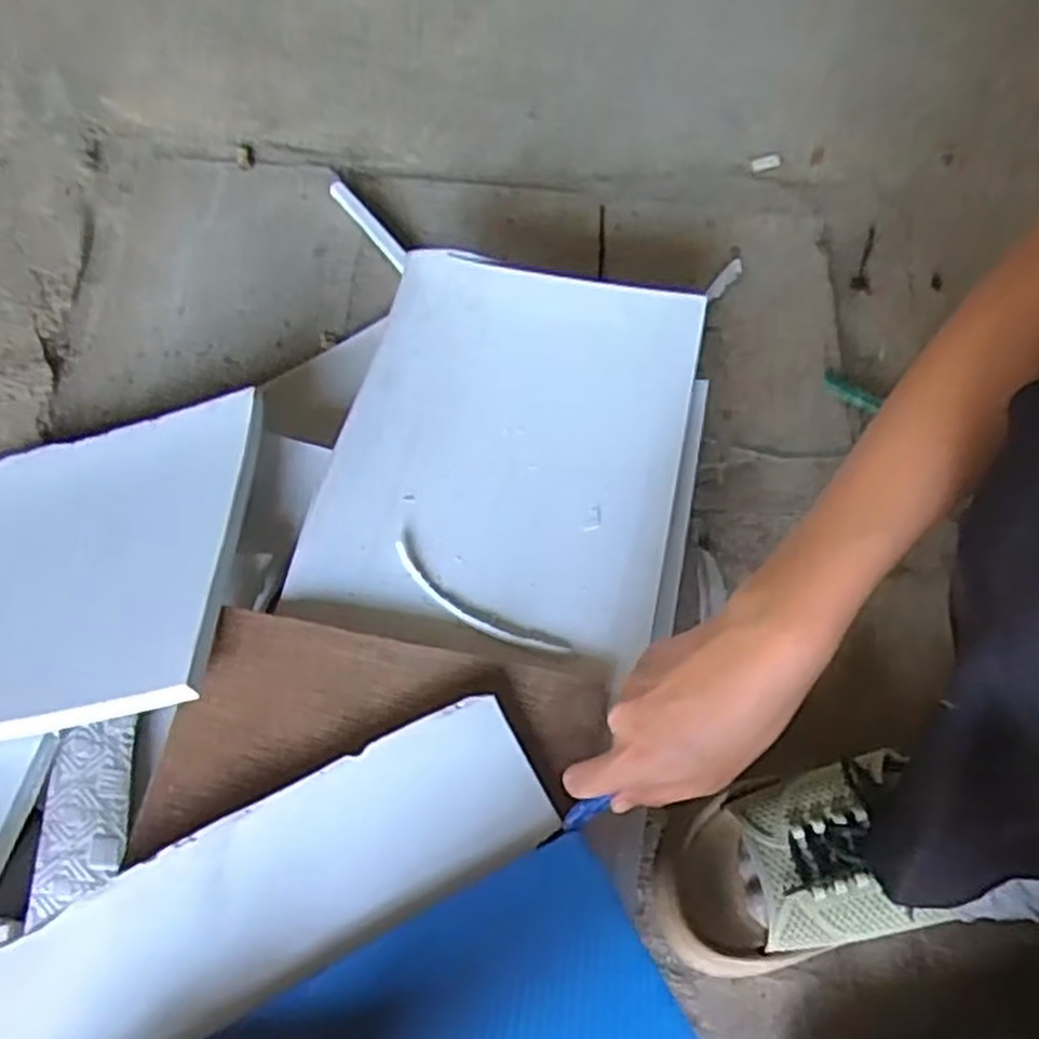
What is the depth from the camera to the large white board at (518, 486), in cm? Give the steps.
Edge pixels: (527, 270), (461, 651)
True span across the view ≈ 24.9 cm
Span in the image = √((527 − 461)² + (651 − 270)²) = 387 px
Focal length ≈ 850 px
Distance from the camera = focal length × true span / span in the image = 850 × 24.9 / 387 = 54.7 cm
